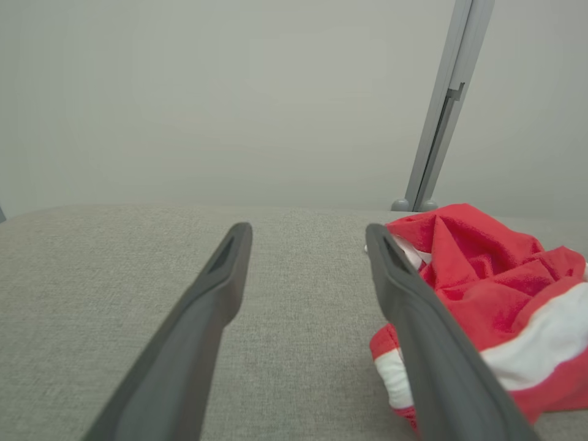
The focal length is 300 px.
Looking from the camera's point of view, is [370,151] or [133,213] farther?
[370,151]

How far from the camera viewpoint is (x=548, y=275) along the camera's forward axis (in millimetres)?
199

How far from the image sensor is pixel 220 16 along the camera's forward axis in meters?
0.525

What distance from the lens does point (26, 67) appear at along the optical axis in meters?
0.588

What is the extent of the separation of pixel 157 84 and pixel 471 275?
2.052ft

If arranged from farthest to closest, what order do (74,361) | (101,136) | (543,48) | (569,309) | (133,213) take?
(101,136) → (543,48) → (133,213) → (74,361) → (569,309)

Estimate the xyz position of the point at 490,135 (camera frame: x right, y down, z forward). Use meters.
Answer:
(0.422, -0.182, 0.605)

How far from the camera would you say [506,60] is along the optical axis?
1.734 feet

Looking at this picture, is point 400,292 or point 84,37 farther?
point 84,37

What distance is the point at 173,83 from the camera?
0.589 metres

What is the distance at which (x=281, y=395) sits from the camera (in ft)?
0.595

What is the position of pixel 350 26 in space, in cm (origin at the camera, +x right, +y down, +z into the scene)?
(10.1, -34.7, 51.8)

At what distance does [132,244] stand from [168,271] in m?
0.068

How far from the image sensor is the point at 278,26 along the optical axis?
0.526 meters

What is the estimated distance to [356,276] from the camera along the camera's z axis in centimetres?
27.0

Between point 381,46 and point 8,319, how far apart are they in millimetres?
619

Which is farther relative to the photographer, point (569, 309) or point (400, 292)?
point (569, 309)

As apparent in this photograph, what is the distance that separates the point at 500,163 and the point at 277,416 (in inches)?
27.77

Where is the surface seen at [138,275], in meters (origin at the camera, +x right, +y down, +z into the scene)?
(-0.134, 0.048, 0.272)

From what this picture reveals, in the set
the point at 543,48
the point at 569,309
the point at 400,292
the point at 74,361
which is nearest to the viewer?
the point at 400,292

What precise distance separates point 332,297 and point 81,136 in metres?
0.675

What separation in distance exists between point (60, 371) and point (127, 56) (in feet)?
1.876

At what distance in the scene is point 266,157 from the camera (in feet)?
2.155
